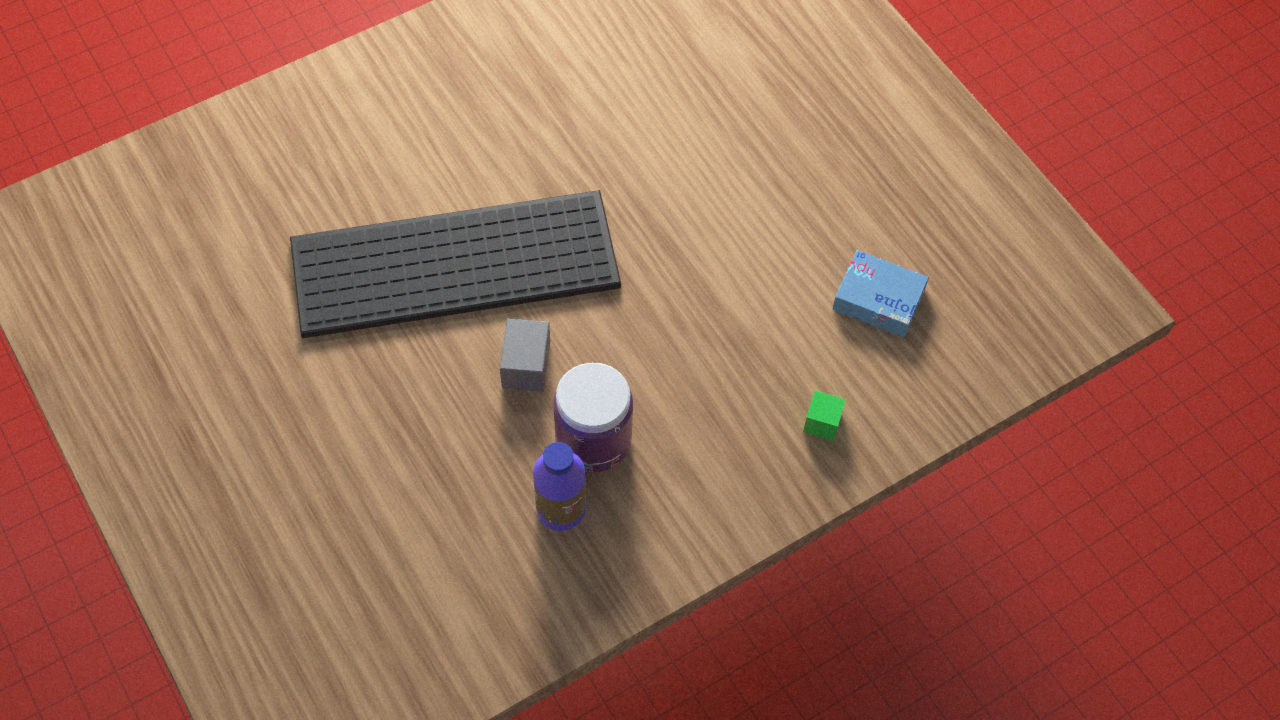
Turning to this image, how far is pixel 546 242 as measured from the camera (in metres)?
1.811

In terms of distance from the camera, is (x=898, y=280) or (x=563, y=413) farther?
(x=898, y=280)

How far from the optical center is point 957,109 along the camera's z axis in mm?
1938

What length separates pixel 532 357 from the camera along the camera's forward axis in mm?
1705

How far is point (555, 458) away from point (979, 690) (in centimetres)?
104.2

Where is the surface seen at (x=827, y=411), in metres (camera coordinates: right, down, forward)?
(0.199, 0.055, 1.693)

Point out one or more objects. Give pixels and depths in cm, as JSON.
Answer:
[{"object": "jar", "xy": [594, 415], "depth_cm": 160.6}, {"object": "block", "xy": [824, 415], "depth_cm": 169.1}]

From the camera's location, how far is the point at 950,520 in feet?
8.093

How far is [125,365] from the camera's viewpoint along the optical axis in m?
1.742

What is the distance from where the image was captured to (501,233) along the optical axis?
1819mm

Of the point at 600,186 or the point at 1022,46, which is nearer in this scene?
the point at 600,186

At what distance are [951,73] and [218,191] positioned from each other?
2.929ft

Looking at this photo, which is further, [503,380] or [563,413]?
[503,380]

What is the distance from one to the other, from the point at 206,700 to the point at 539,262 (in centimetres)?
59.0

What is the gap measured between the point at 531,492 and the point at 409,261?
1.022 feet

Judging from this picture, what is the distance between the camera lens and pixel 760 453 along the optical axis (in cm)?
170.5

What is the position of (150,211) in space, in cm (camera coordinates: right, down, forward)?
(-56.4, -17.1, 184.1)

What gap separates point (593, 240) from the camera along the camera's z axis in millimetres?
1814
